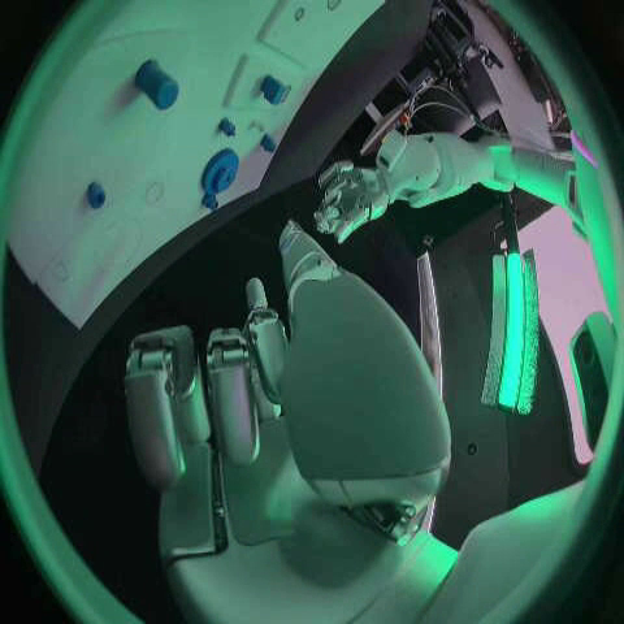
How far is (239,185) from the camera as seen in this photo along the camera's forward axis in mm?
291

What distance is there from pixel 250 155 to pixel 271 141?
40mm

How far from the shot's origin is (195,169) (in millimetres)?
165

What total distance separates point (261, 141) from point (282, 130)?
2.11 inches

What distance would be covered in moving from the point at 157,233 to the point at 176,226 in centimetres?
3.5

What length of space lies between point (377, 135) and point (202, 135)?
1595 mm

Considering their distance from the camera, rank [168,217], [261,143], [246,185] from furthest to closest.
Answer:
[246,185], [261,143], [168,217]

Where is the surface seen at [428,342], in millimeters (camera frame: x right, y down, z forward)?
(1294, 273, 1611)

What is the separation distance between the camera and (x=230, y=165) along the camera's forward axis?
0.201 metres

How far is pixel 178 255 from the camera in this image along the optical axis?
276 millimetres

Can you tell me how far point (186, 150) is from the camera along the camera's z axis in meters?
0.131

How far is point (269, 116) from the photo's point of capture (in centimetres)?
19.8

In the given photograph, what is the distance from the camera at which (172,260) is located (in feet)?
0.875

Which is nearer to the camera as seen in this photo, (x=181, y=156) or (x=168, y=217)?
(x=181, y=156)

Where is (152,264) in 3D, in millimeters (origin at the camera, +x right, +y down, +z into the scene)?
(-257, -62, 218)

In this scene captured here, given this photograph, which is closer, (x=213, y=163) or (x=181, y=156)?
(x=181, y=156)

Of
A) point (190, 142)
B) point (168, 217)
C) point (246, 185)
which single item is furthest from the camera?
point (246, 185)

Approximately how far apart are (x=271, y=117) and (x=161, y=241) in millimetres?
221

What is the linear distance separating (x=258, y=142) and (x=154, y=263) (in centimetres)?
23.6

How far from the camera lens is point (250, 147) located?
22.6cm

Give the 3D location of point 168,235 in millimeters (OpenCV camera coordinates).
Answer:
(-208, -90, 202)

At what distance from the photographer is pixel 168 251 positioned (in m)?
0.240

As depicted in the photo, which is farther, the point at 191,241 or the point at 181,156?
the point at 191,241
